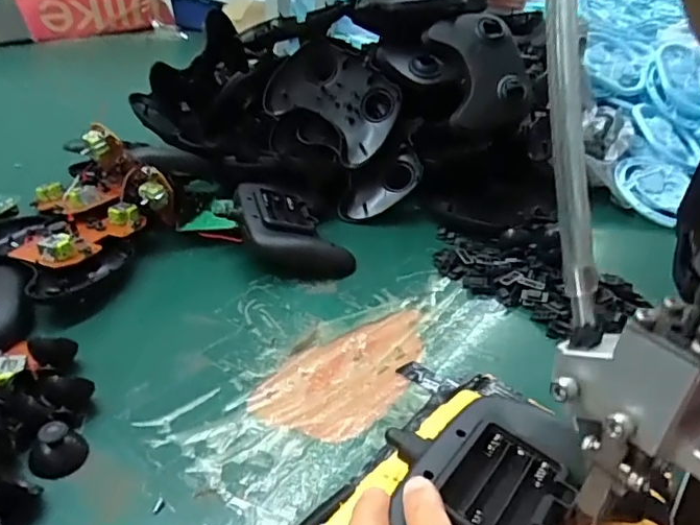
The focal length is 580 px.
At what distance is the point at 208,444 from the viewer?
1.007 feet

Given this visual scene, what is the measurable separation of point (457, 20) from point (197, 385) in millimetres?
446

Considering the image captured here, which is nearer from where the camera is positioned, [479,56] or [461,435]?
[461,435]

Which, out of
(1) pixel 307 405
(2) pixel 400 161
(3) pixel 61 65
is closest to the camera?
(1) pixel 307 405

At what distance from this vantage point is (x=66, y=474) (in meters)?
0.283

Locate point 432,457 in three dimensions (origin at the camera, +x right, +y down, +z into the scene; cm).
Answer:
(3.7, 8.7, 25.8)

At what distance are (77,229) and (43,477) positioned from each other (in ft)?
0.705

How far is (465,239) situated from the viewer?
0.525 m

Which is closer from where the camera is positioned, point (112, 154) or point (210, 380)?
point (210, 380)

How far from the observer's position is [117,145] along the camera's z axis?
460 millimetres

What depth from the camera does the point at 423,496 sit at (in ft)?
0.733

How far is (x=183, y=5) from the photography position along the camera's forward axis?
1.155 m

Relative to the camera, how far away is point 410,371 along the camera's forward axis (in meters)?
0.375

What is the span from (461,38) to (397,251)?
23.4cm

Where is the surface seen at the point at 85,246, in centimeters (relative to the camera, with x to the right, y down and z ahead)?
(-19.3, -1.1, 42.1)

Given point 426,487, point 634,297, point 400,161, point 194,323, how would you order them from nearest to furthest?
point 426,487
point 194,323
point 634,297
point 400,161

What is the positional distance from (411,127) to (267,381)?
0.310m

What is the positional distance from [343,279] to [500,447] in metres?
0.217

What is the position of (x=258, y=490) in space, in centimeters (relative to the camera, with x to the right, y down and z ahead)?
(-4.6, 11.3, 28.6)

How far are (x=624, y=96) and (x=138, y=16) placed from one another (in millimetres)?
881

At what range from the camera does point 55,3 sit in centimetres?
100.7

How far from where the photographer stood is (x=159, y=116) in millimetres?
613

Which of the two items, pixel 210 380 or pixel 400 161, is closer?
pixel 210 380
